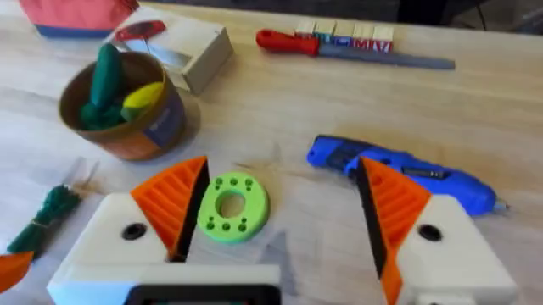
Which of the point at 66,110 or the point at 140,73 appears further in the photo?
the point at 140,73

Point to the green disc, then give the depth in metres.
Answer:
(232, 207), 0.388 metres

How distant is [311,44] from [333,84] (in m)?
0.08

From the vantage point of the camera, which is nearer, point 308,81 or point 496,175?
point 496,175

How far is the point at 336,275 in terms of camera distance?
13.28 inches

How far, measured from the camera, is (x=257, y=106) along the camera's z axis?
470mm

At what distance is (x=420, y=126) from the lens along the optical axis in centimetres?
41.4

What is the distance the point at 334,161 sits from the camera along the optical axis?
37.5 centimetres

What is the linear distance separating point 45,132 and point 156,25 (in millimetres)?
250

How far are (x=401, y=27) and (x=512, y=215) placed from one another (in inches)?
12.81

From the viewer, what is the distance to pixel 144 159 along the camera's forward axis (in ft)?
1.42

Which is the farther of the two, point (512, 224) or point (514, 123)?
point (514, 123)

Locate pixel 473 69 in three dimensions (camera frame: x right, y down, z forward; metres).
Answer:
(0.286, -0.113, 0.449)

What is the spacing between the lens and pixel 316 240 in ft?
1.18

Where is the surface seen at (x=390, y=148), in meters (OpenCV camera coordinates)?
(0.150, 0.001, 0.404)

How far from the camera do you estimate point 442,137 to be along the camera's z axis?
40.2 cm

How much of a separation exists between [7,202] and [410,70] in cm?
61.7

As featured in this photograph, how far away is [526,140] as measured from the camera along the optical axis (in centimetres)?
38.4
